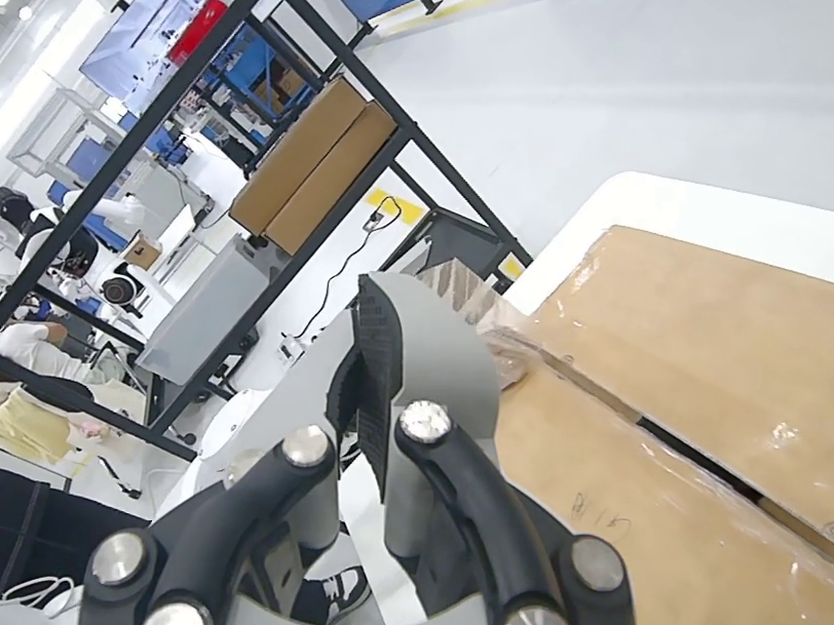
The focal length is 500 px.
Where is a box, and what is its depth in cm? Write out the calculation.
Location: (333, 176)
Edges: (277, 243), (385, 113)
Size in the image = sqrt((385 - 277)^2 + (243 - 113)^2) = 169 px
Real size ≈ 29.0 cm
Distance = focal length * real size / size in the image = 500 * 29.0 / 169 = 85.8 cm
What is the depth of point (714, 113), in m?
1.18
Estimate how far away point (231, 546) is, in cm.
6.9
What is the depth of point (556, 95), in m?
1.64
